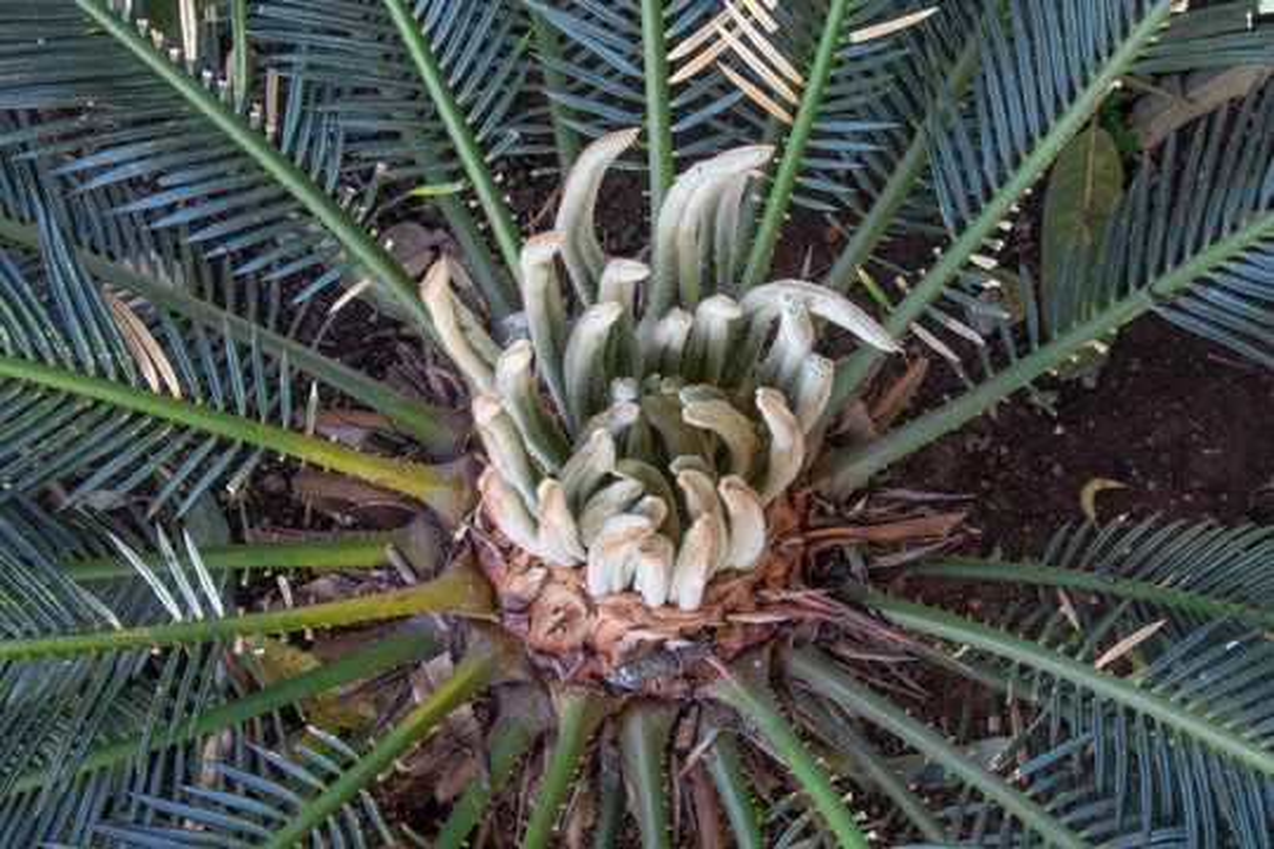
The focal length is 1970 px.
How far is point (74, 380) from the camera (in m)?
1.209
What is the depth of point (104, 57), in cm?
128.2
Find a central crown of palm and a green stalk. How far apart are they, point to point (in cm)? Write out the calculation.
Central crown of palm: pixel (645, 390), depth ≈ 118.9 cm
Green stalk: pixel (255, 701), depth ≈ 126.6 cm
Gap across the image ≈ 32.0 cm
Depth gap = 126.6 − 118.9 = 7.7 cm
Total distance = √(gap across the image² + depth gap²) = √(32.0² + 7.7²) = 32.9 cm
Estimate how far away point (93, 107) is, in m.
1.309
